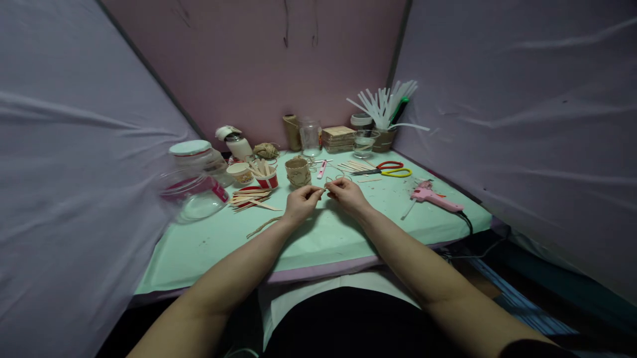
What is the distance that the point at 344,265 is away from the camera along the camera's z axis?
31.1 centimetres

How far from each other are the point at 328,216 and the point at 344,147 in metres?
0.425

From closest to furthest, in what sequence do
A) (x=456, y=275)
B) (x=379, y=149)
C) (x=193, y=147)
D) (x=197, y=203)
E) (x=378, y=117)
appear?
(x=456, y=275) → (x=193, y=147) → (x=197, y=203) → (x=378, y=117) → (x=379, y=149)

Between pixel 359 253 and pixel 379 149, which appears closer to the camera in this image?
pixel 359 253

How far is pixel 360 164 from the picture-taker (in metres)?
0.580

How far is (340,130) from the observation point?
2.111ft

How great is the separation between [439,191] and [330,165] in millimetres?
344

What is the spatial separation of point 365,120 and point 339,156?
20.9 centimetres

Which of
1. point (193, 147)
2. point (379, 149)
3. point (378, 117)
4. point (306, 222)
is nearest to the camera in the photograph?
point (306, 222)

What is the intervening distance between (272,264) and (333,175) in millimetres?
366

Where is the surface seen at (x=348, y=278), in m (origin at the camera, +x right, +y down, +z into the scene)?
(0.075, 0.264, 0.311)

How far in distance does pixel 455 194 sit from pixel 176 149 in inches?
30.07

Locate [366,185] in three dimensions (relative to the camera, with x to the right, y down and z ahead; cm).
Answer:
(17.6, 2.7, 49.3)

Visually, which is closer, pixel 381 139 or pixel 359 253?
pixel 359 253

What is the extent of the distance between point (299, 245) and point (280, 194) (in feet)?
0.662

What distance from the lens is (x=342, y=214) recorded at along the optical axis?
0.401 meters

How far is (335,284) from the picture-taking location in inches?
11.97

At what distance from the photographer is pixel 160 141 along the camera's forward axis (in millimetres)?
433

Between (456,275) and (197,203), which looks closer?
(456,275)

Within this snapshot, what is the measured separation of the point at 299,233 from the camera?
1.174 feet

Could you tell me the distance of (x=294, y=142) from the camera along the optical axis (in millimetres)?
688

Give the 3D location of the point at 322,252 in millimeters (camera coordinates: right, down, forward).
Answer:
(25, 202, 324)

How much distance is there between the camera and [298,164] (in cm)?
46.6
